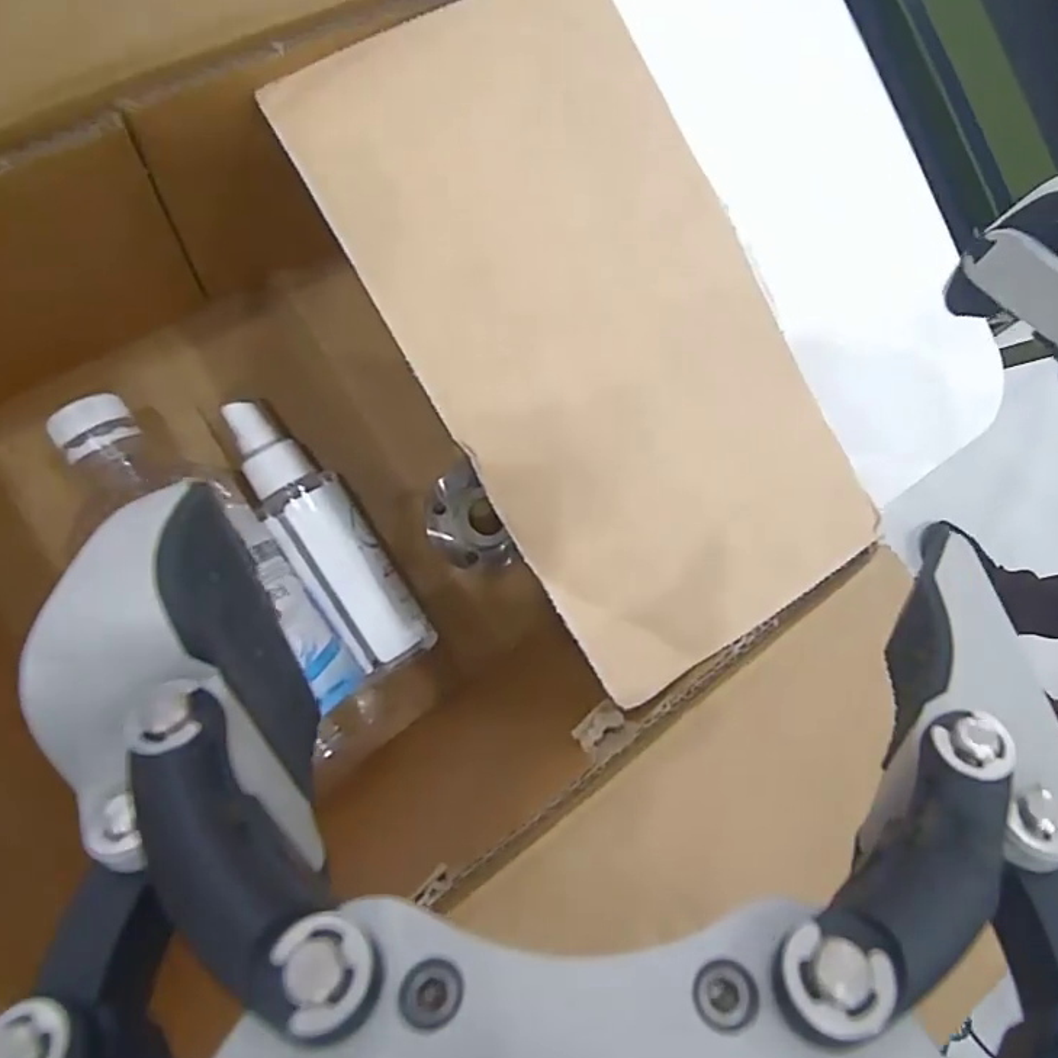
- the white bottle at x=305, y=507 long side: 14.0 cm
- camera proximity the box vs the white bottle at x=305, y=507: the box
- true width of the white bottle at x=305, y=507: 3.5 cm
- the white cap at x=80, y=417 camera range: 28.6 cm
